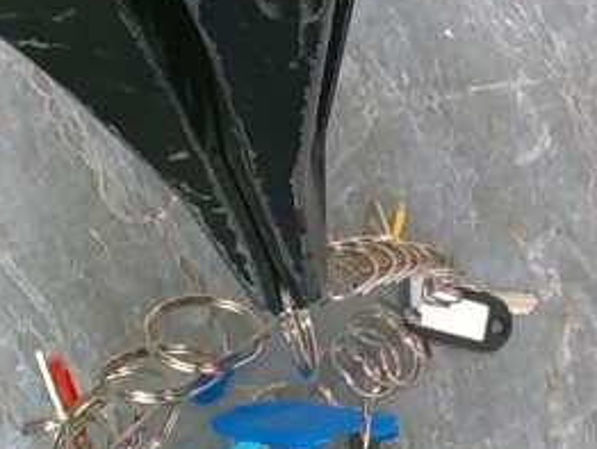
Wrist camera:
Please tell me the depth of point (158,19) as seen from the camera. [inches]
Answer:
4.2 in
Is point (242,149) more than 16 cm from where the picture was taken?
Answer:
No
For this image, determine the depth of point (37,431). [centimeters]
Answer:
28.6 cm
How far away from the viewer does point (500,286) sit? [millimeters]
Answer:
341 mm
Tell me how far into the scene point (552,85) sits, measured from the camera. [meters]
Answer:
0.357 m
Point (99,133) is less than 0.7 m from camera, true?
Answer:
Yes
